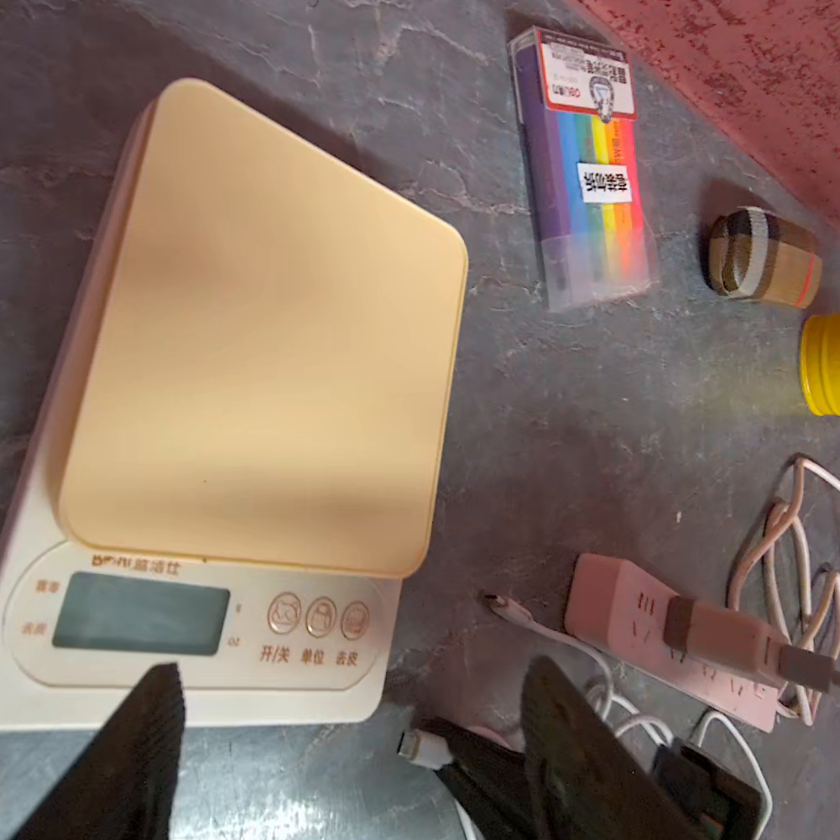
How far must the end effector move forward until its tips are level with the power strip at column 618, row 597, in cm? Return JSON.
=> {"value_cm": 14.5}
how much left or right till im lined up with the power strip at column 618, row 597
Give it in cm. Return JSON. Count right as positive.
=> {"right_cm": 13.6}
